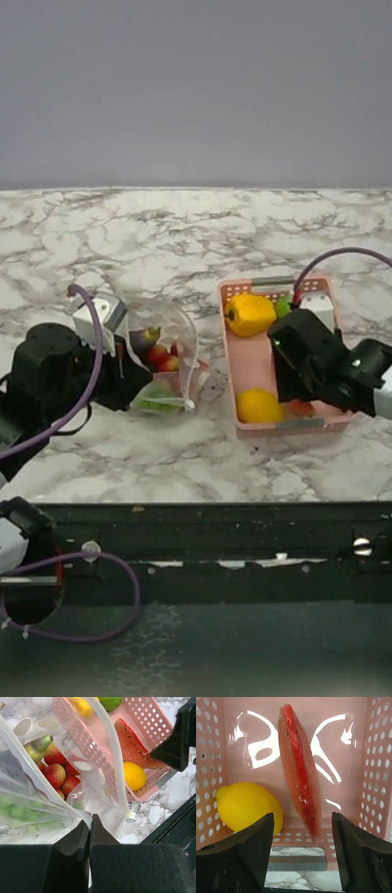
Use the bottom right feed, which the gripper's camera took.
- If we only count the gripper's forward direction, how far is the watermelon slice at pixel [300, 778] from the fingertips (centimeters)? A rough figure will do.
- 5 cm.
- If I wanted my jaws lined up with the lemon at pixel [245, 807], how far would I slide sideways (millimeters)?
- Left 66 mm.
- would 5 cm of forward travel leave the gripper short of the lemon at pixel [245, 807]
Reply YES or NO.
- NO.
